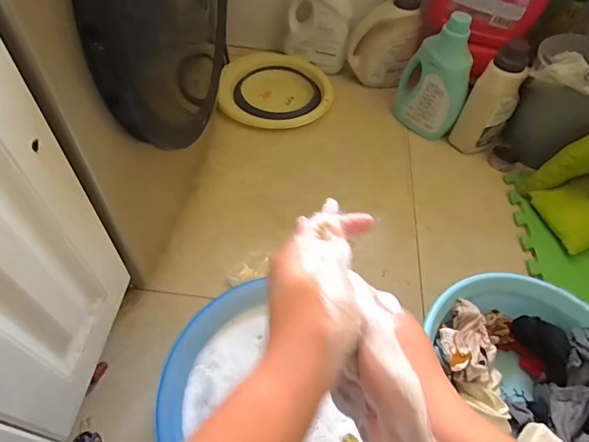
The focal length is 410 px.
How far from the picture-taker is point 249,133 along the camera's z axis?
103.7 cm

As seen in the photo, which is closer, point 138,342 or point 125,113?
point 125,113

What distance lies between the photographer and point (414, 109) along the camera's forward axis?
3.444 feet

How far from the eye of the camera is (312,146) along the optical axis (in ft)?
3.282

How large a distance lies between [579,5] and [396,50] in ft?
1.482

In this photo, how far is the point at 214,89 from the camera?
0.790 m

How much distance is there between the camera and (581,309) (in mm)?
680

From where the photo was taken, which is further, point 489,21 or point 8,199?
point 489,21

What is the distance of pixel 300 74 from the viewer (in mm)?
1140

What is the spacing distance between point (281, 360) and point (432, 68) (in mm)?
908

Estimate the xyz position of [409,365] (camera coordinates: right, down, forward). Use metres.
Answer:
(0.062, 0.078, 0.219)

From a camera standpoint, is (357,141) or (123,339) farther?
(357,141)

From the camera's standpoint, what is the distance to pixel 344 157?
3.224 feet

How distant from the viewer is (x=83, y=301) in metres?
0.523

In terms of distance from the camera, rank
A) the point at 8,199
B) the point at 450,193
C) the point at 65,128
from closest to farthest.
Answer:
the point at 8,199
the point at 65,128
the point at 450,193

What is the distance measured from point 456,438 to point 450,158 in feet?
3.101

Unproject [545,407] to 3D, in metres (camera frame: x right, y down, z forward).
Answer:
(0.400, 0.296, 0.647)

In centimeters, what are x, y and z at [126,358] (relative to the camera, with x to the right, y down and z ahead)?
(-28.4, 23.2, 68.8)

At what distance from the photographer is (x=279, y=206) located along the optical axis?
0.903 meters

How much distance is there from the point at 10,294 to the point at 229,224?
0.511 meters

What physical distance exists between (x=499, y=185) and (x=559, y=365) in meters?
0.479

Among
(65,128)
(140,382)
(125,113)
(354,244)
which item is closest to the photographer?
(65,128)

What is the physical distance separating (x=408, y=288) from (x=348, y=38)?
28.11 inches
